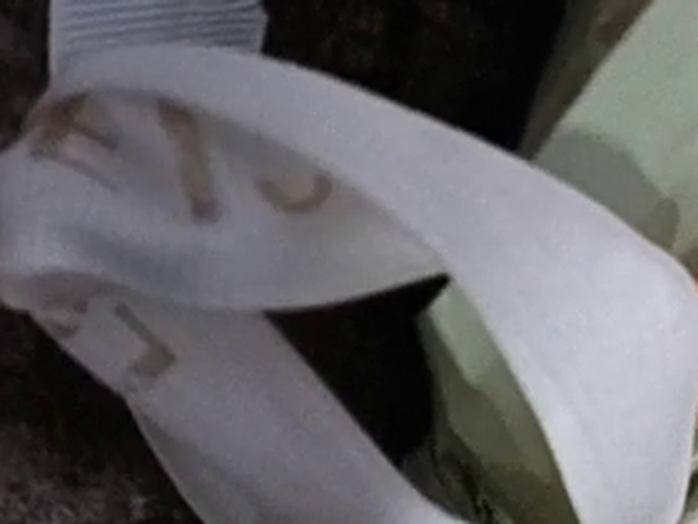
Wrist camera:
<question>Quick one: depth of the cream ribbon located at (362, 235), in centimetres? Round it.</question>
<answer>It's roughly 7 cm from the lens.</answer>
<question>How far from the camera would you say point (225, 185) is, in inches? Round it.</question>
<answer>Around 3 in.</answer>
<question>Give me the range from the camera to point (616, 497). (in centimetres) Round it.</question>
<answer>Close to 8 cm.</answer>
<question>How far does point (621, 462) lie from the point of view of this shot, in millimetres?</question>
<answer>Looks like 78 mm.</answer>
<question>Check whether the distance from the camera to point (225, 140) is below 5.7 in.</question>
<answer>Yes</answer>
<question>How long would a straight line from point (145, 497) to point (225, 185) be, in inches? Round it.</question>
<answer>It's about 2 in.</answer>
